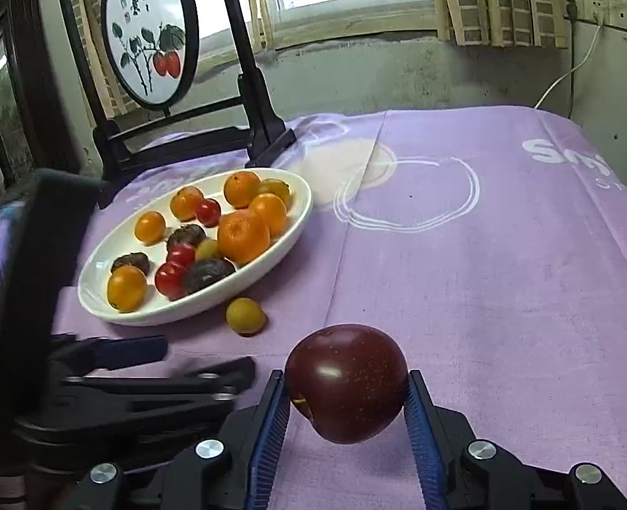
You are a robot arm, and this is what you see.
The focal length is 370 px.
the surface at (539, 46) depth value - 65.0 centimetres
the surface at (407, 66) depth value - 95.4 centimetres
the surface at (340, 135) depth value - 52.5 centimetres
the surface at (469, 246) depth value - 26.6 centimetres
